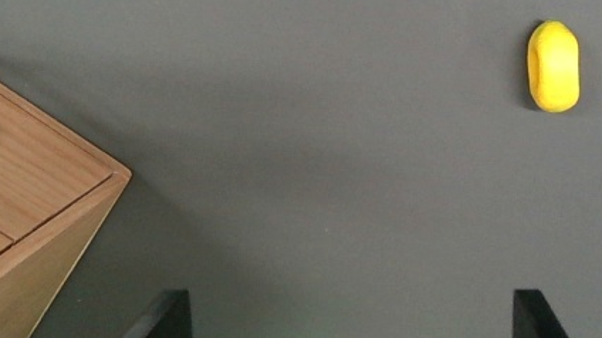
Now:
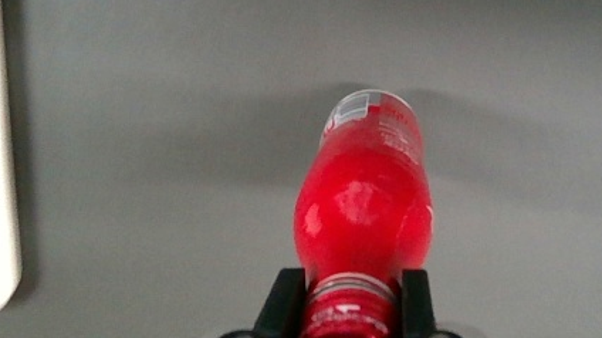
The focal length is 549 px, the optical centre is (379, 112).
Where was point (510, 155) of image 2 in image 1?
out of view
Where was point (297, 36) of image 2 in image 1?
out of view
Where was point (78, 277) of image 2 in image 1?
out of view
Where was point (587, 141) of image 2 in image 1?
out of view
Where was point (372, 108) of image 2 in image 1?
out of view
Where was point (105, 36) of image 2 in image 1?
out of view
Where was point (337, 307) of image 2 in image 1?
out of view
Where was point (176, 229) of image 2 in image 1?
out of view
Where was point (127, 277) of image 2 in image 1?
out of view
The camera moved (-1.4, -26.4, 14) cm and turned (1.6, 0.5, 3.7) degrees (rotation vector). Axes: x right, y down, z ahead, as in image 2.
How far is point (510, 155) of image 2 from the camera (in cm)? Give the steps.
Same point in image 1: out of view, so can't triangulate
Depth by eye: about 34.6 cm
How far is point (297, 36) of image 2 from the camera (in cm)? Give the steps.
Same point in image 1: out of view, so can't triangulate
Depth by eye: about 32.9 cm
